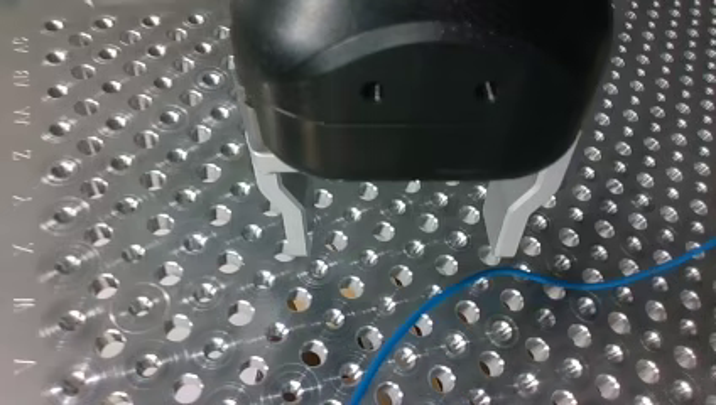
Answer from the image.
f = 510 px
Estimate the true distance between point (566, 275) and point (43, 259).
0.193 m.

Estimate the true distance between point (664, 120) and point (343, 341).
0.220 m.

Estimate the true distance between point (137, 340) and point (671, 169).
0.255 m.

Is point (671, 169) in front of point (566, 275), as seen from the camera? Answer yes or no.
No.

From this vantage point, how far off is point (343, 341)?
0.176 m.

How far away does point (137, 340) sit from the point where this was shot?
0.162 m.

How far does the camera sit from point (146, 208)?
0.187 m.

